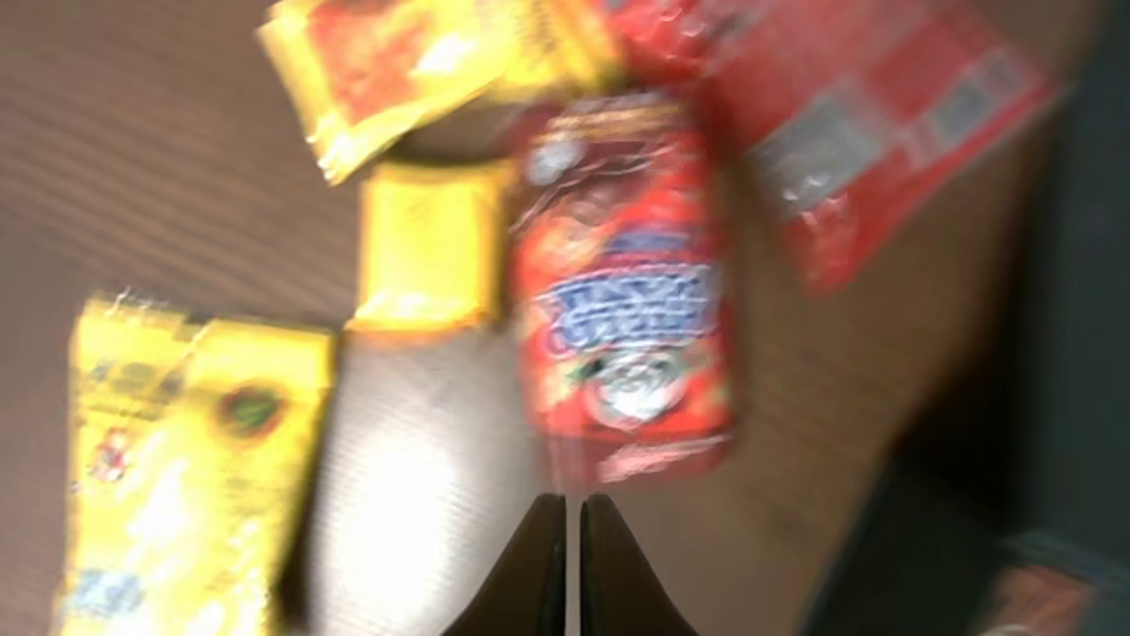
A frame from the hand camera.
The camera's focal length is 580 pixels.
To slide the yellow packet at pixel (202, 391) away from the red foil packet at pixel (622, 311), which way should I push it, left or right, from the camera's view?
left
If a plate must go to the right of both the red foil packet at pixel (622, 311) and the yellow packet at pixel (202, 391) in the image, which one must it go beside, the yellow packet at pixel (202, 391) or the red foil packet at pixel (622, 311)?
the red foil packet
